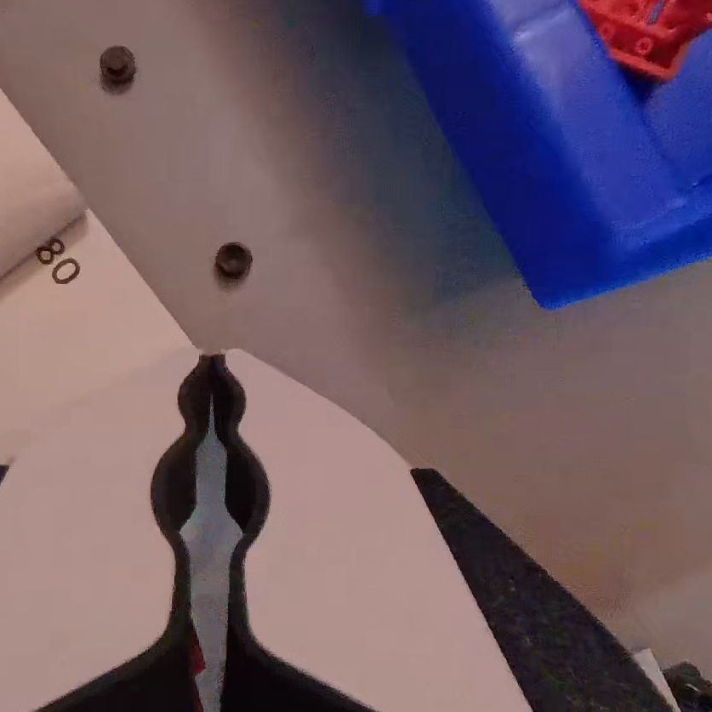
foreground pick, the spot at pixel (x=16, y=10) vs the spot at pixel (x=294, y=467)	The spot at pixel (x=294, y=467).
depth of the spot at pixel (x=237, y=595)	7 centimetres.
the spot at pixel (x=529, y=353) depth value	16 centimetres.
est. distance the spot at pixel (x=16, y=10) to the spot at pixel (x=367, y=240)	9 centimetres.
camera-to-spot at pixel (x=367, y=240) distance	15 centimetres.
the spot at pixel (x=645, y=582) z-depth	15 centimetres.
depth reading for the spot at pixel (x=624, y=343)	16 centimetres.
